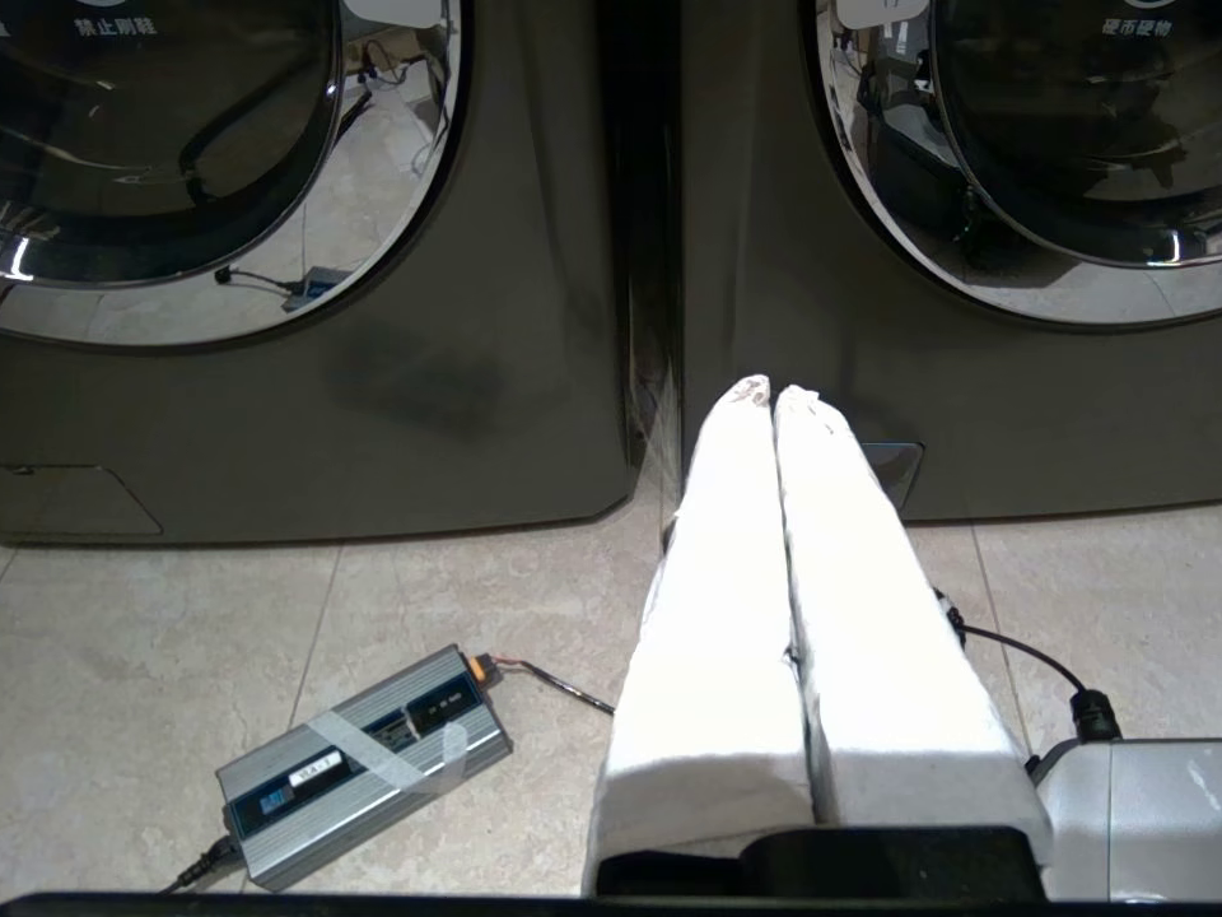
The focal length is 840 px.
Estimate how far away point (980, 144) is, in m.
0.541
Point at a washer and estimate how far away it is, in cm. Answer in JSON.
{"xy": [1036, 199], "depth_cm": 57.5}
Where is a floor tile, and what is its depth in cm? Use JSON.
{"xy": [1156, 596], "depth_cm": 84.9}
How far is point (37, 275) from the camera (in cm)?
55.3
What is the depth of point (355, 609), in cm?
82.1
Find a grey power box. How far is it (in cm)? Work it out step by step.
Location: (341, 774)
Endpoints: (327, 712), (388, 824)
Apparent size = √((388 - 327)² + (824 - 712)²) = 128 px
Real size ≈ 10.6 cm
Distance from the camera = focal length × real size / apparent size = 840 × 10.6 / 128 = 69.6 cm
